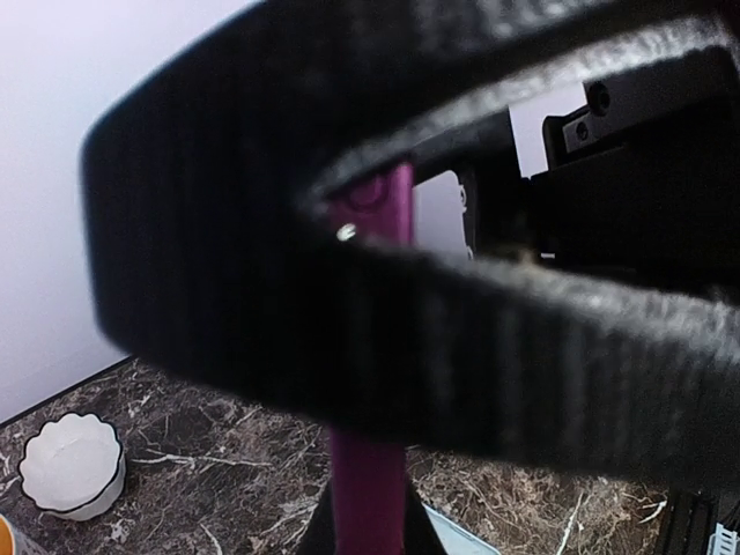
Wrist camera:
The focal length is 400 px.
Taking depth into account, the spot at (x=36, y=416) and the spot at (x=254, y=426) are 328 millimetres apart.
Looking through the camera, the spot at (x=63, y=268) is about 429 millimetres away.
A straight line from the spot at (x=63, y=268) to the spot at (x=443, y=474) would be 545 millimetres long.
